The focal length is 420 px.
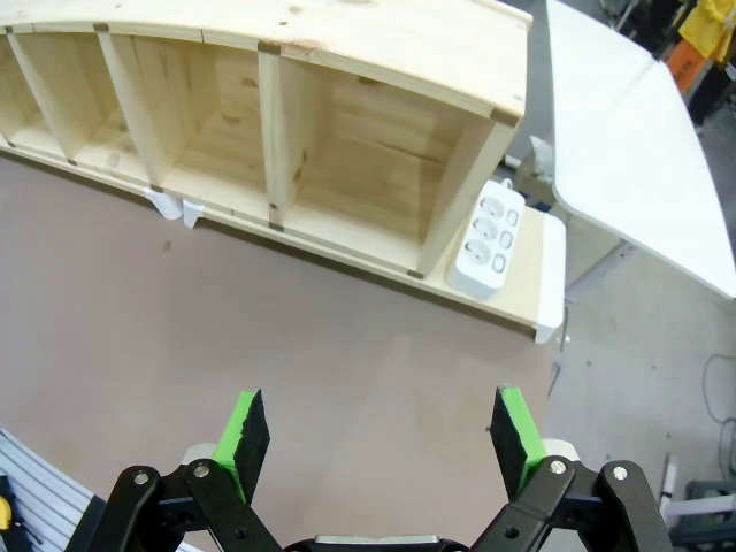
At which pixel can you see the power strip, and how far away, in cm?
[489,236], 54.0 cm

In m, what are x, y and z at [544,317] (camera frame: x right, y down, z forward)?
(0.243, 0.045, 0.541)

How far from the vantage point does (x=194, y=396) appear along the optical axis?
477mm

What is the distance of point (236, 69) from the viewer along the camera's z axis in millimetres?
526

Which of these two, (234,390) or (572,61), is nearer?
(234,390)

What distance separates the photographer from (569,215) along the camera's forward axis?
6.221ft

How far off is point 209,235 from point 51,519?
0.565 meters

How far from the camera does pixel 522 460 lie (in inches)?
3.85

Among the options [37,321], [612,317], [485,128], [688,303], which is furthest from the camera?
[688,303]

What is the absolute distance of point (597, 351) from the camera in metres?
1.639

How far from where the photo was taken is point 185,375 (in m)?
0.486

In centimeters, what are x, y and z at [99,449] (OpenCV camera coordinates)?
(-33.9, 20.6, 42.2)

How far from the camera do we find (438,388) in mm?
532

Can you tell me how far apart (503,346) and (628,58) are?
135.3 centimetres

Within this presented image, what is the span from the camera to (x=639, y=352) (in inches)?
66.12

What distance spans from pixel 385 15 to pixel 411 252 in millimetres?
297

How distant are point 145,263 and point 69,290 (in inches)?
5.09

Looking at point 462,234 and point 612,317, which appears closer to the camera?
point 462,234
